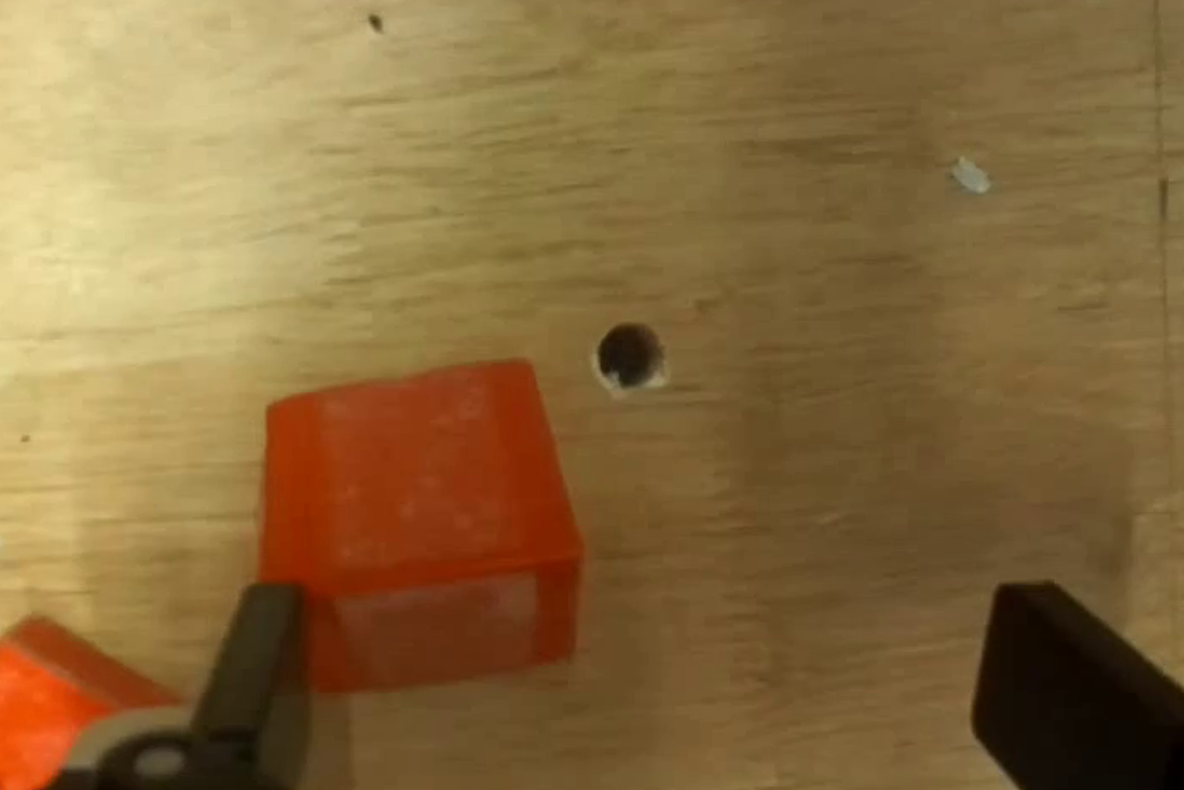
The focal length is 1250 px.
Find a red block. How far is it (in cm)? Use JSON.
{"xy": [415, 500], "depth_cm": 16.2}
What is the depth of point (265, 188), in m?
0.183
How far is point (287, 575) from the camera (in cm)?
15.8
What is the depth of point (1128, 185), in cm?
18.3
